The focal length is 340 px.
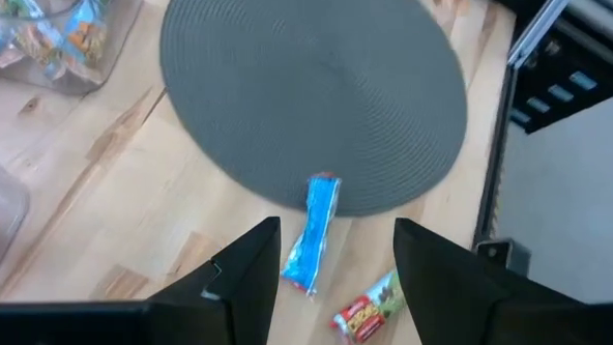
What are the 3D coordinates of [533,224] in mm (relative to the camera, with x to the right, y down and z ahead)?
(1092, 249, 1593)

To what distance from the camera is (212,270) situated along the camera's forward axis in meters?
0.069

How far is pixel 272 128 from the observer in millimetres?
344

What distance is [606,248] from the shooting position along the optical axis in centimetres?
168.1

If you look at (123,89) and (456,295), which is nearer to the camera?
(456,295)

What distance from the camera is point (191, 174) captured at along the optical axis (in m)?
0.307

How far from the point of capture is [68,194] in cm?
27.3

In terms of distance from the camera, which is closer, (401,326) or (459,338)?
(459,338)

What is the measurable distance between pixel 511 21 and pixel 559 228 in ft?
5.005

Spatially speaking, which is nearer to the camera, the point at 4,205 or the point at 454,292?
the point at 454,292

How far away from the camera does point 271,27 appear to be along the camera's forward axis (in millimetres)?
384

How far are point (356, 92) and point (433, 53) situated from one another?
14.6 cm

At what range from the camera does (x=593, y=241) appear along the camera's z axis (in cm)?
166.8

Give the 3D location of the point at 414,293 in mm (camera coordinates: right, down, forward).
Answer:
(29, 32, 89)

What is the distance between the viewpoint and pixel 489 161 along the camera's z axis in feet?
1.391

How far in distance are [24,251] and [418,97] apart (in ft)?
1.377

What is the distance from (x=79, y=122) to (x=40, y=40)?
77mm

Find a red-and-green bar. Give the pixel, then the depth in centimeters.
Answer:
[372, 310], 29.8 centimeters
